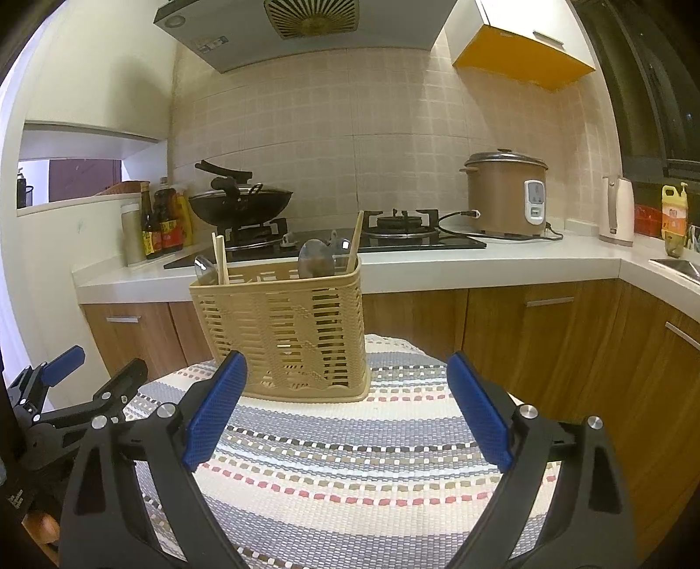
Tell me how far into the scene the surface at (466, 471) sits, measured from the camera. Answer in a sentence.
The range from the camera to the surface at (466, 471) is 6.6 inches.
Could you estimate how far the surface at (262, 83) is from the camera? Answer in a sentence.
From the lens, the surface at (262, 83) is about 32.0 inches away.
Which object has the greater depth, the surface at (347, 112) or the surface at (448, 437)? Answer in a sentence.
Of the two, the surface at (347, 112) and the surface at (448, 437), the farther is the surface at (347, 112).
